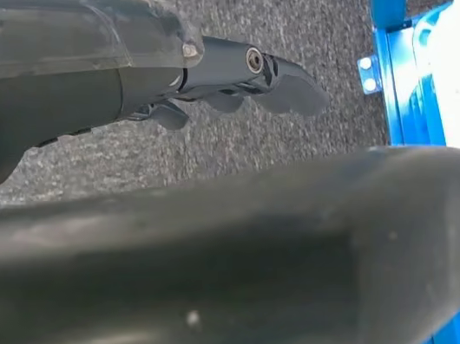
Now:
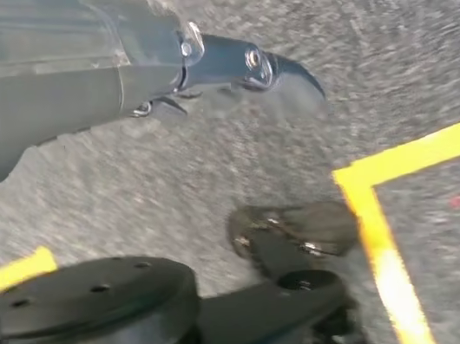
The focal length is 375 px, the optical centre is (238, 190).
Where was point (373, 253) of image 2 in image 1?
out of view
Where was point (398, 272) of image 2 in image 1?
out of view
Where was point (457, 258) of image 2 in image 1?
out of view
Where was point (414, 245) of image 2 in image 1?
out of view
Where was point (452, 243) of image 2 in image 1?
out of view
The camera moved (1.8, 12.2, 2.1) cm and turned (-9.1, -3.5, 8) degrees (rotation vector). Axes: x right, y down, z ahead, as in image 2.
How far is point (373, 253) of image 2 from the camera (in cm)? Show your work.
Same point in image 1: out of view, so can't triangulate
Depth ≈ 56.7 cm
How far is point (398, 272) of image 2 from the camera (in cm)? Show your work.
Same point in image 1: out of view, so can't triangulate
Depth ≈ 55.8 cm
